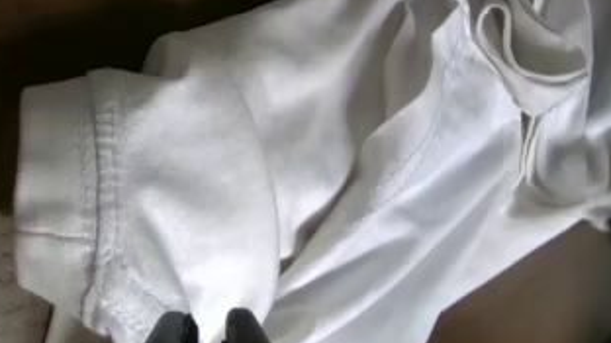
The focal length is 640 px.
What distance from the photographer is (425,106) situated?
210 millimetres

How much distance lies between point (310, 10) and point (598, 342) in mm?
426

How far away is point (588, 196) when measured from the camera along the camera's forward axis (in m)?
0.326

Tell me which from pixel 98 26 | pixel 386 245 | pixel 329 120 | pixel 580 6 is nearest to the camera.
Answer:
pixel 98 26

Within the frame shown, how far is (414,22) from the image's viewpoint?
21.9cm

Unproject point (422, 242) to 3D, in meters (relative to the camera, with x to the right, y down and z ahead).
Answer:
(0.038, 0.024, 0.231)

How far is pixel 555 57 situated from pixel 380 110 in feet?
0.321

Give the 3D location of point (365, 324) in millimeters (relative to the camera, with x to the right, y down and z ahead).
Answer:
(19, 52, 230)

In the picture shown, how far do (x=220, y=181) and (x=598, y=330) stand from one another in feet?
1.447

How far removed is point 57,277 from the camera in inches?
5.09

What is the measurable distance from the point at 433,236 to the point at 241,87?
0.107 metres

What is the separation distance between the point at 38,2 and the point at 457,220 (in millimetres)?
169

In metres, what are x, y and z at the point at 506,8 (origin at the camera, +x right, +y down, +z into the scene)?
(0.075, -0.063, 0.255)

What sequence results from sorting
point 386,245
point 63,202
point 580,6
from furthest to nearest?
point 580,6
point 386,245
point 63,202

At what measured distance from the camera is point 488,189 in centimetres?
26.7

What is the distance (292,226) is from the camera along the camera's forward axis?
0.618 ft

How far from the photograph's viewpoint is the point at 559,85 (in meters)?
0.268

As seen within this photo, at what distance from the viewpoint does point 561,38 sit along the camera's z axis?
26.2 cm

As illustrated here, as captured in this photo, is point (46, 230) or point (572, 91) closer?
point (46, 230)

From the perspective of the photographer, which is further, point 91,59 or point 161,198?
point 91,59

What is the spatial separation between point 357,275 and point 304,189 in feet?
0.135

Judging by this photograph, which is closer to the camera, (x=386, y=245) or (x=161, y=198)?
(x=161, y=198)

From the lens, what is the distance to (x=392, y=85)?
20.9cm
